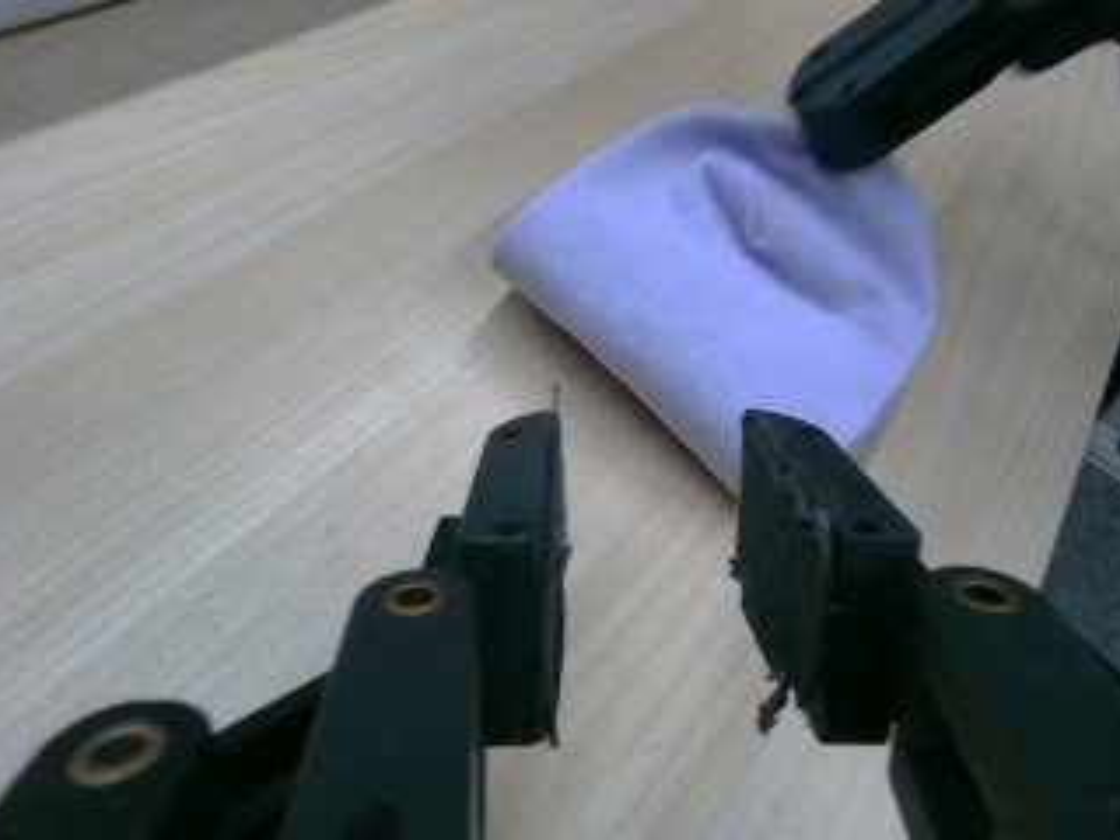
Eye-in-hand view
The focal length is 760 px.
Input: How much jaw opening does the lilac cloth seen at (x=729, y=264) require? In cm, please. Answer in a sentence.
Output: The span of the lilac cloth seen at (x=729, y=264) from edge to edge is 8.4 cm.
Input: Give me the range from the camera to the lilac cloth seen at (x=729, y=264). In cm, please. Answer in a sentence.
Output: From the lens, the lilac cloth seen at (x=729, y=264) is about 17.1 cm away.
